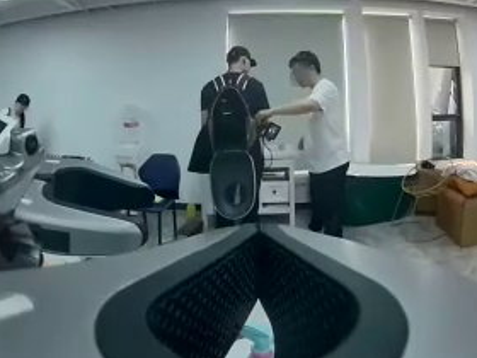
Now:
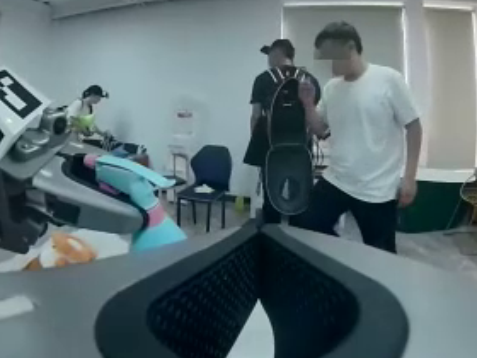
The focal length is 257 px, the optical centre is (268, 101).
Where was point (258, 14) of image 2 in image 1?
[202, 21]
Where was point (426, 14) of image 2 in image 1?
[365, 20]
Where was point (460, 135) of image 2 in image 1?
[401, 132]
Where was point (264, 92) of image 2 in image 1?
[211, 100]
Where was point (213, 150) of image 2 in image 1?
[161, 159]
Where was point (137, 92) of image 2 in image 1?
[81, 102]
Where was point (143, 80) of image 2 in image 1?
[88, 90]
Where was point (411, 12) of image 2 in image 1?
[351, 19]
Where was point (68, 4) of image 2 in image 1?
[10, 10]
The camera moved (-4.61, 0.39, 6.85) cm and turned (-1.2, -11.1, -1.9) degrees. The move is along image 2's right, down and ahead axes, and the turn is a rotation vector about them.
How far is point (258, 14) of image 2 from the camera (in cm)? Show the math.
Same point in image 1: (202, 21)
Lens distortion: small
Corrected for the turn = (202, 21) rotated by (1.2, 11.1, 1.9) degrees = (256, 16)
Disparity in x = 256 - 258 = -2 px, too small to triangulate
Depth ≈ 315.6 cm
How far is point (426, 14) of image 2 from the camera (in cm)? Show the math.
Same point in image 1: (365, 20)
Lens distortion: too large to triangulate
Depth ≈ 291.6 cm
